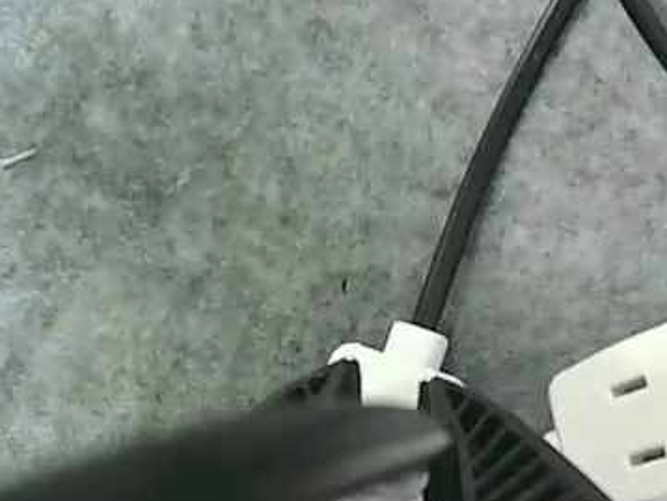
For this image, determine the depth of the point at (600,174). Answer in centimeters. The camera is 18.7 centimeters from the point at (600,174).
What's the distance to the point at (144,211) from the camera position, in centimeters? 22.3 centimeters or so.
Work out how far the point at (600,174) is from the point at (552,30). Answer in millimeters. Roughly 35 millimeters in a straight line.
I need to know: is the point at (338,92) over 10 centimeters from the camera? Yes.
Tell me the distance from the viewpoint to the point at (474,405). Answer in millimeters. Around 122 millimeters.
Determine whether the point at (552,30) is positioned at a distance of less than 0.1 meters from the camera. No.
